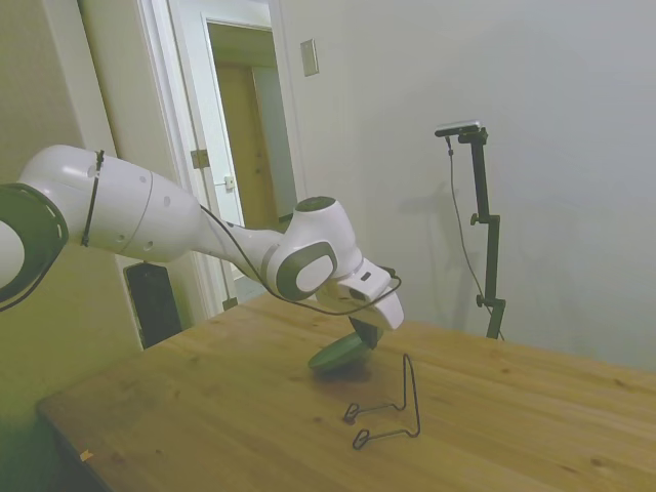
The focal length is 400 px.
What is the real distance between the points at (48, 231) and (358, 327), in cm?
56.7
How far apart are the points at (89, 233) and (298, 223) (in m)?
0.292
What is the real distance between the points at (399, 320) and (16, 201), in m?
0.559
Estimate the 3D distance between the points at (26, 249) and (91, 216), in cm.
8.5
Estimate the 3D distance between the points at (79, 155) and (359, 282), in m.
0.439
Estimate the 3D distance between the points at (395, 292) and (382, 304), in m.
0.035
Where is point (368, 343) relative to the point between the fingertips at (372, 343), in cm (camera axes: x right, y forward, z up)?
-1.0, -1.4, 0.3
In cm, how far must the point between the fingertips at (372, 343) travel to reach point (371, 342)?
2.5
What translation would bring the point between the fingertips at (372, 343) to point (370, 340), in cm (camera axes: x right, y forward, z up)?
-0.7, -2.9, 1.3
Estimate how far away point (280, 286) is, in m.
0.613
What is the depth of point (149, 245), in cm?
46.8
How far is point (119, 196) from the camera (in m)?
0.435
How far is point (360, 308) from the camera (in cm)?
73.8
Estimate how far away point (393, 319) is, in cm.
69.7
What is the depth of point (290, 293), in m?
0.619
